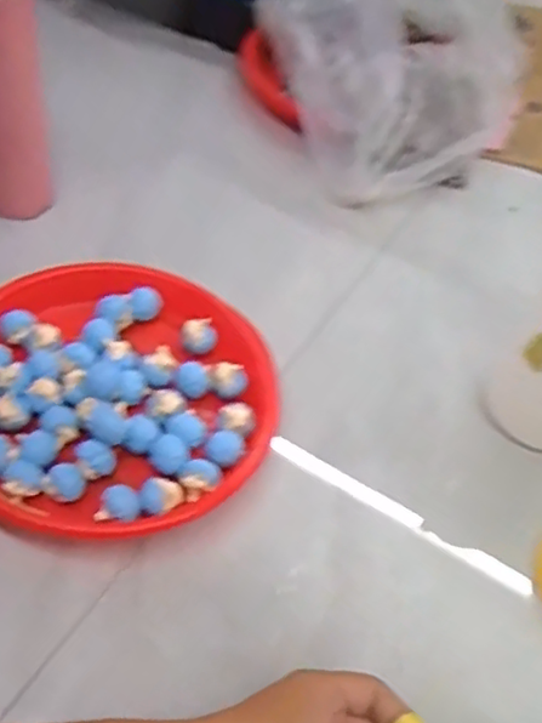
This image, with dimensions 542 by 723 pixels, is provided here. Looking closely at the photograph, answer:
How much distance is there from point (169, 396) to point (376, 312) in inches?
8.70

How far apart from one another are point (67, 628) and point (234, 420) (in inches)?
7.67

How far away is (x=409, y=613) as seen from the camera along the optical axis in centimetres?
49.5

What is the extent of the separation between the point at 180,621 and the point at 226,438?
13.8 centimetres

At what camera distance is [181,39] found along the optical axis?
89.6 centimetres

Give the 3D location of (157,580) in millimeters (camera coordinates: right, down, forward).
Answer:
(-77, 150, 480)

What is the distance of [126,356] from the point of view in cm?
57.3

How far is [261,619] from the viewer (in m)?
0.476

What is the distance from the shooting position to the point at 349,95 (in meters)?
0.775

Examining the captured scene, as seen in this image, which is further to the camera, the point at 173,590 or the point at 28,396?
the point at 28,396

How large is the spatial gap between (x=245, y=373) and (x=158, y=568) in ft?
0.558

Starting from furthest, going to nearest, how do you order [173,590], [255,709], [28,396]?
[28,396] > [173,590] > [255,709]

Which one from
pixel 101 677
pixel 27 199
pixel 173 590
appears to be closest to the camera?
pixel 101 677

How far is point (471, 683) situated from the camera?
470 millimetres

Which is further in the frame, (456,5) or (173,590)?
(456,5)

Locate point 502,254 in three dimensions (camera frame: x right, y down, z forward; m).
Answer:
(0.212, -0.093, 0.756)

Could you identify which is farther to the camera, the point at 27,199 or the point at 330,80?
the point at 330,80

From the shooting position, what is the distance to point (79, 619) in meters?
0.451

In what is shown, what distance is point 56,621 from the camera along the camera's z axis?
0.447m

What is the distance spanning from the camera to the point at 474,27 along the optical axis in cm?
69.8

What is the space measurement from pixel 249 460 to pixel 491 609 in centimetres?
19.3

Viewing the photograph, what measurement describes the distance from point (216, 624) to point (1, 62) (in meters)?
0.448

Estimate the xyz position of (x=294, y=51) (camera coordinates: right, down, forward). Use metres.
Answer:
(0.016, -0.295, 0.795)
